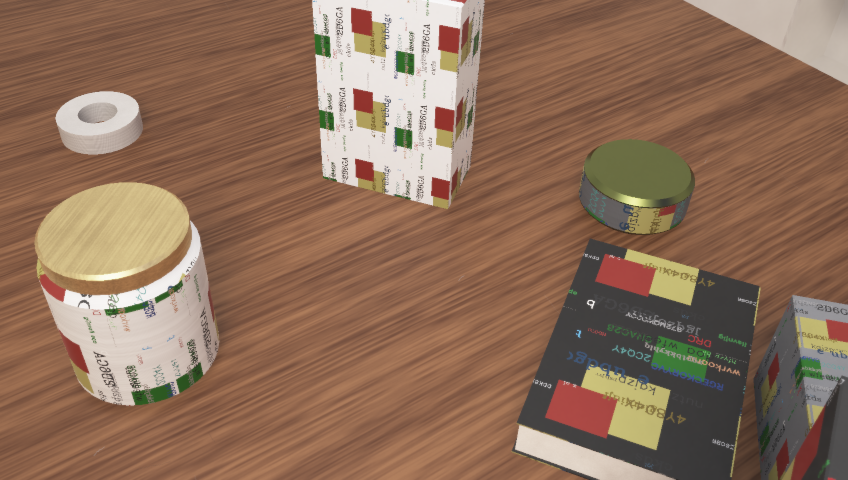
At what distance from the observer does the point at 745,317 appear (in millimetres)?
540

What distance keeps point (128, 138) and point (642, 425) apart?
0.475 metres

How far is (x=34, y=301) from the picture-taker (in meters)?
0.569

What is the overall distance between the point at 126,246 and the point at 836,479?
358 millimetres

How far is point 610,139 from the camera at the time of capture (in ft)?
2.410

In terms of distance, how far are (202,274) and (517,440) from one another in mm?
207

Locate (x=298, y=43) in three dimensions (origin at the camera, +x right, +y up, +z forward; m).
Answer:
(-0.126, 0.198, 0.842)

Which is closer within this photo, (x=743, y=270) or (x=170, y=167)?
(x=743, y=270)

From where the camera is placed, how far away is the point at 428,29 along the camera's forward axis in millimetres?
560

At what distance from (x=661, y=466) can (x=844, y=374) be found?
0.107 meters

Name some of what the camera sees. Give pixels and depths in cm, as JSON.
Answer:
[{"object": "jar", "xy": [128, 292], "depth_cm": 44.8}]

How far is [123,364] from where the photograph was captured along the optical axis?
47.6 cm

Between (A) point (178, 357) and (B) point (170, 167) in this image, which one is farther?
(B) point (170, 167)

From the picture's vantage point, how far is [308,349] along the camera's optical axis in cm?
54.5

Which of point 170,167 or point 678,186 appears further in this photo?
point 170,167

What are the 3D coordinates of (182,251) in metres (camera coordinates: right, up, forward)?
(-0.134, -0.006, 0.463)

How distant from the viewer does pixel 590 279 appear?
56.1 cm

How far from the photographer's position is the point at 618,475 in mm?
470
